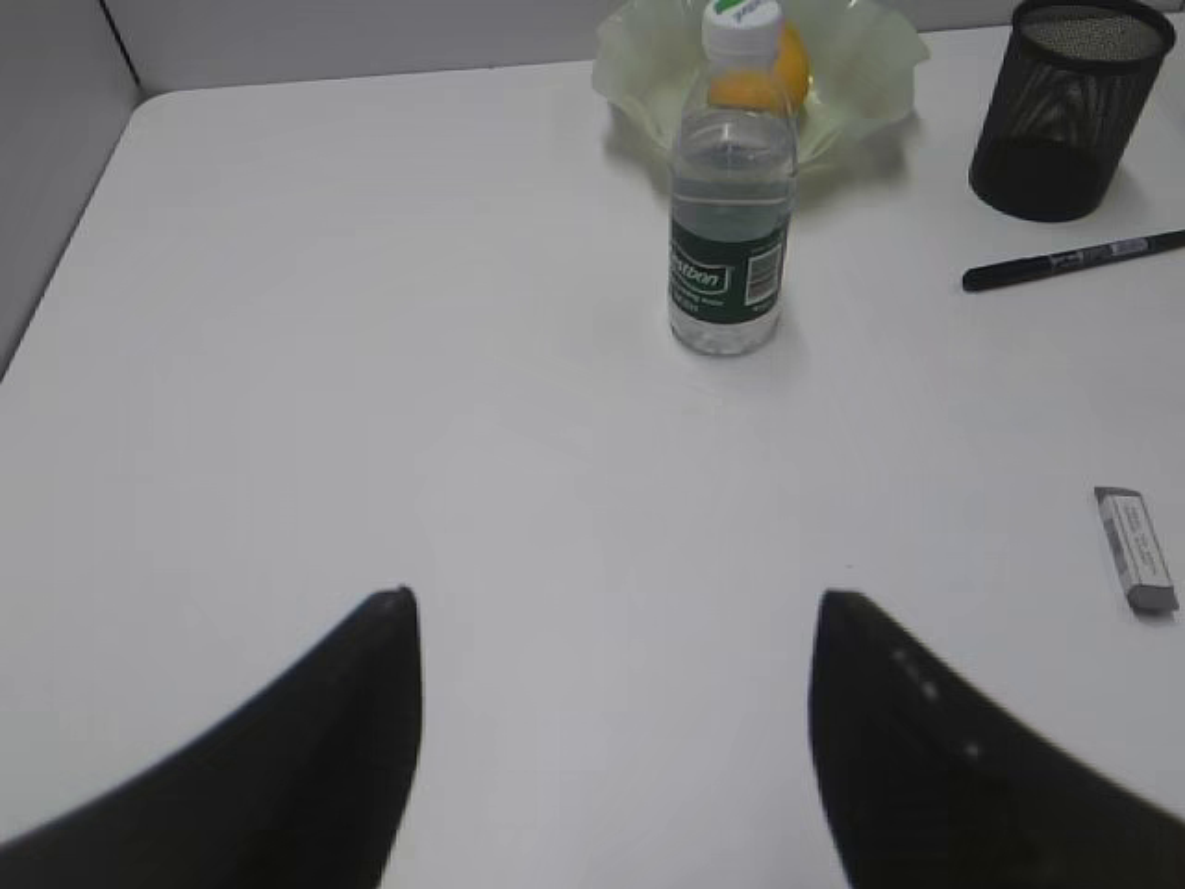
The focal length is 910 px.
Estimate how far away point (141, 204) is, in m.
0.581
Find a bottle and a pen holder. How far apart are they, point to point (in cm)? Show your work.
Bottle: at (734, 204), depth ≈ 40.7 cm
Pen holder: at (1067, 110), depth ≈ 48.8 cm
Gap across the image ≈ 20.0 cm
Depth gap = 48.8 - 40.7 = 8.1 cm
Total distance = √(gap across the image² + depth gap²) = √(20.0² + 8.1²) = 21.6 cm
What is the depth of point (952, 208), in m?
0.548
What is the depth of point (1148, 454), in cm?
42.3
